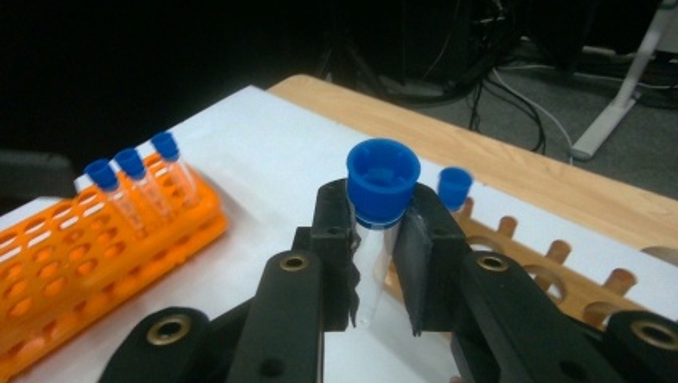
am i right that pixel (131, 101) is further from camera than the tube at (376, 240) Yes.
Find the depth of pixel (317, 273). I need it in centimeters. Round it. About 6 cm.
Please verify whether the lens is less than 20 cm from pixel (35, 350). No.
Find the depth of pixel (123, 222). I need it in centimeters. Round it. About 30 cm.
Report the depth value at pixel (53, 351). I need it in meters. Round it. About 0.27 m.
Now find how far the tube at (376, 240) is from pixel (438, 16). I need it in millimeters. About 1503 mm.
